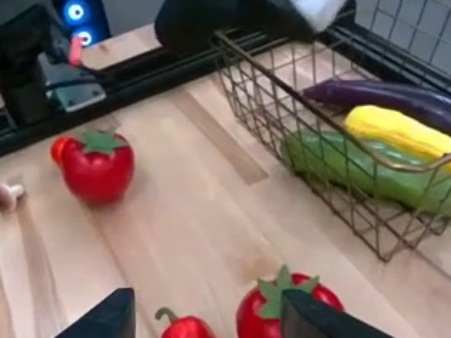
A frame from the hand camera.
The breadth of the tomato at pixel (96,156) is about 2.6 inches.
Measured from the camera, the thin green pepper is 15.9 inches away.
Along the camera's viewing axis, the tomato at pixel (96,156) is 16.5 inches out.
